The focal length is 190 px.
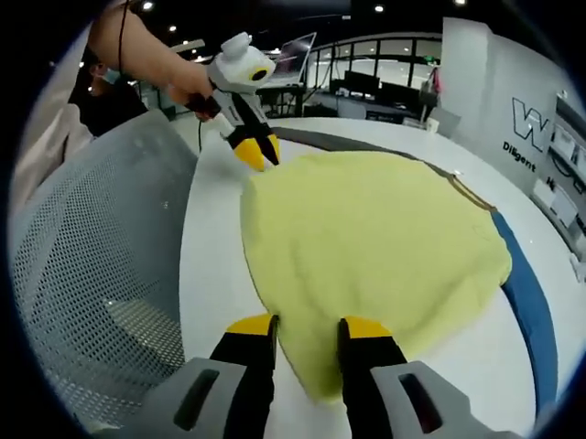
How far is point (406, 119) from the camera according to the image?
72.99 inches

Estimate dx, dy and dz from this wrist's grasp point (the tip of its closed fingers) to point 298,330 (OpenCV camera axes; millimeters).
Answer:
(-15, 12, -10)

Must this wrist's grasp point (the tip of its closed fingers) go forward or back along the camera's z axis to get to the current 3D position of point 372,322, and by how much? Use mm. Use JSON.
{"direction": "back", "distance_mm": 30}

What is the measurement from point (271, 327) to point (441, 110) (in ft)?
8.859

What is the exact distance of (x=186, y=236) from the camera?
6.95 inches

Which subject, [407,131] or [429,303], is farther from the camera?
[407,131]

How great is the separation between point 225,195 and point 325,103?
112.54 inches

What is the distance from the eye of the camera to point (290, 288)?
14.0 cm

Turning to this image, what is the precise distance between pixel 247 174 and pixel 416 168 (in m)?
0.292

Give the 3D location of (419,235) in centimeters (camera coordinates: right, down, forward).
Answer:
(12.6, 0.7, 18.6)

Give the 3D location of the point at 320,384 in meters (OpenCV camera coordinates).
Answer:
(0.010, 0.094, 0.089)

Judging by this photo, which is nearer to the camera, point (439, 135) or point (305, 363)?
point (305, 363)

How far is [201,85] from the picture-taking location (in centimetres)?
18.2

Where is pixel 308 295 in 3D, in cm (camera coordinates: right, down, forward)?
(0.3, 4.9, 13.5)

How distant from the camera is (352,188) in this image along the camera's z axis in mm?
238

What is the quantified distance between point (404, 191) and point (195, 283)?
27.1 cm

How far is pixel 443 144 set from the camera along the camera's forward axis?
2.063 ft

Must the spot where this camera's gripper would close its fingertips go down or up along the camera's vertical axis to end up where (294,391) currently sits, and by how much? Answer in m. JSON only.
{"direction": "down", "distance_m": 0.042}

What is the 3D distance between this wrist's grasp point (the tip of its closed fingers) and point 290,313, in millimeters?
21

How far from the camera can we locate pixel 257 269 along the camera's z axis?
0.504ft

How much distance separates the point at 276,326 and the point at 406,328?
3.63 inches

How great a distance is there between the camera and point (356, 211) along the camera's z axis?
207 millimetres

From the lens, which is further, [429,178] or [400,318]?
[429,178]

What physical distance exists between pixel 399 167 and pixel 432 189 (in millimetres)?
67

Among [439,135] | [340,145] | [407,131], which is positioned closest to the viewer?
[340,145]

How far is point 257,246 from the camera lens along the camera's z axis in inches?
6.69

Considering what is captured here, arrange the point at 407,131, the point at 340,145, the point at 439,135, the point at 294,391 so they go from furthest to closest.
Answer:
1. the point at 439,135
2. the point at 407,131
3. the point at 340,145
4. the point at 294,391
